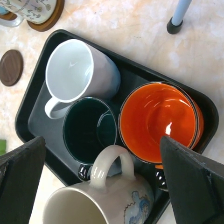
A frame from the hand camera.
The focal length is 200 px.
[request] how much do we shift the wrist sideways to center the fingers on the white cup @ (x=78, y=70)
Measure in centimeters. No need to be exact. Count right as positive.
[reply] -4
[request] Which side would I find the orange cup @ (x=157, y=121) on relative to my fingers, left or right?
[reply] right
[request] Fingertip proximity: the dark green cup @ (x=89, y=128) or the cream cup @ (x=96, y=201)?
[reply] cream cup
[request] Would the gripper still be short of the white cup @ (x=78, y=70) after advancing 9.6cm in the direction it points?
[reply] yes
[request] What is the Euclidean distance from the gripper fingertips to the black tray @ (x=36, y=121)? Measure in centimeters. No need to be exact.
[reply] 33
